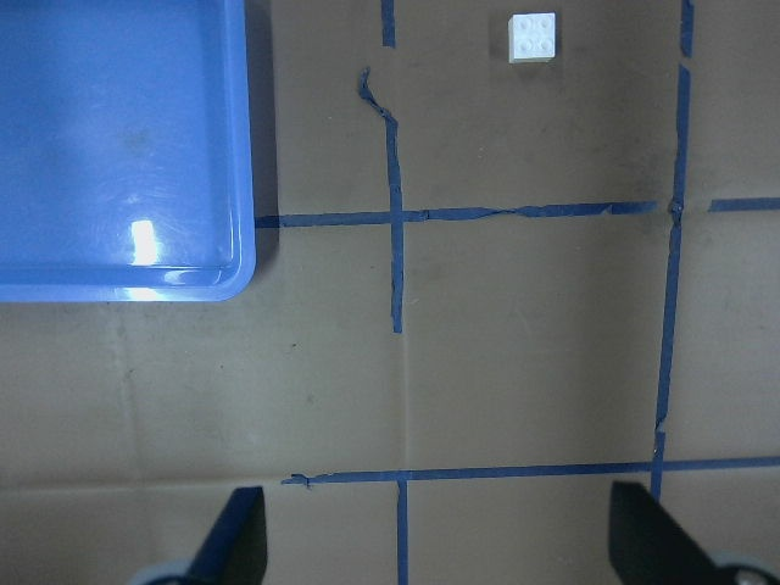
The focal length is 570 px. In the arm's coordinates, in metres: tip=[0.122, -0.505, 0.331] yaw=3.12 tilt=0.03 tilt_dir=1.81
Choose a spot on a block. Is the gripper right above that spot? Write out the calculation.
Block: pixel (531, 31)
Where the gripper would land: (403, 303)
Error right in the image: about 0.100 m
Error up in the image: about 0.214 m
Image right, in the arm's axes = (cos(yaw), sin(yaw)) = (cos(3.12), sin(3.12)) = (-1.000, 0.022)
Image up, in the arm's axes = (-sin(yaw), cos(yaw)) = (-0.022, -1.000)
Move = error right * image right + error up * image up = 0.100 * (-1.000, 0.022) + 0.214 * (-0.022, -1.000) = (-0.105, -0.212) m
New position = tip + move = (0.122, -0.505) + (-0.105, -0.212) = (0.017, -0.717) m
Distance to move = sqrt((-0.105)^2 + (-0.212)^2) = 0.237 m
Lined up (within 0.02 m)? 0.237 >= 0.02, so no
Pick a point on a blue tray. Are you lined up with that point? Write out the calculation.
Blue tray: pixel (126, 165)
Where the gripper would land: (403, 303)
Error right in the image: about -0.228 m
Error up in the image: about 0.122 m
Image right, in the arm's axes = (cos(yaw), sin(yaw)) = (cos(3.12), sin(3.12)) = (-1.000, 0.022)
Image up, in the arm's axes = (-sin(yaw), cos(yaw)) = (-0.022, -1.000)
Move = error right * image right + error up * image up = -0.228 * (-1.000, 0.022) + 0.122 * (-0.022, -1.000) = (0.225, -0.127) m
New position = tip + move = (0.122, -0.505) + (0.225, -0.127) = (0.347, -0.632) m
Distance to move = sqrt(0.225^2 + (-0.127)^2) = 0.258 m
Lined up (within 0.02 m)? 0.258 >= 0.02, so no
